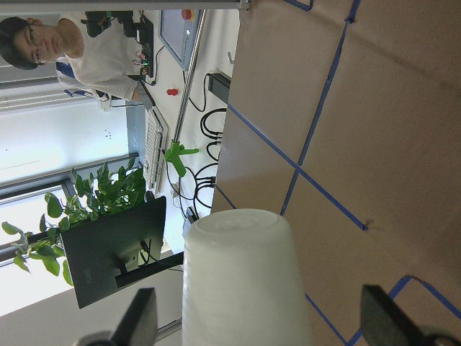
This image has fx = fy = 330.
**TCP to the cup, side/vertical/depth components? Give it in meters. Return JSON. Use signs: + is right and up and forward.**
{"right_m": -0.007, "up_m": 0.009, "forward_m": -0.008}

